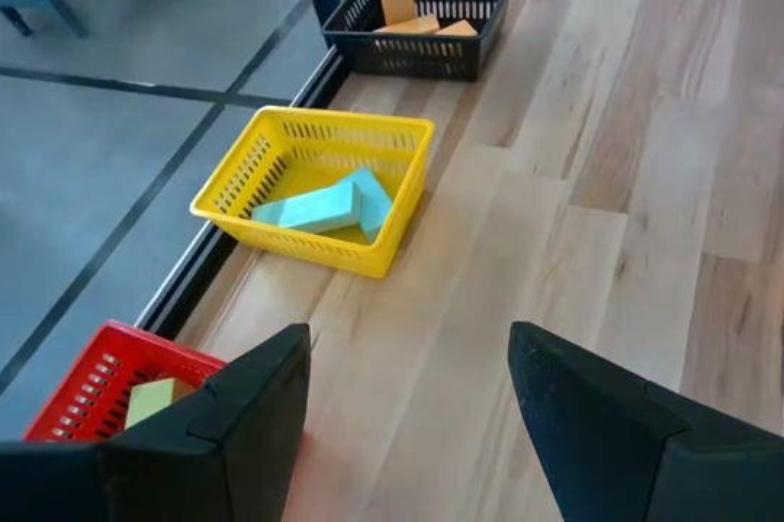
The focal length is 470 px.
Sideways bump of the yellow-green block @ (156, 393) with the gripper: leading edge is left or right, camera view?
left
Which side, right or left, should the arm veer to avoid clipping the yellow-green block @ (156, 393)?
right
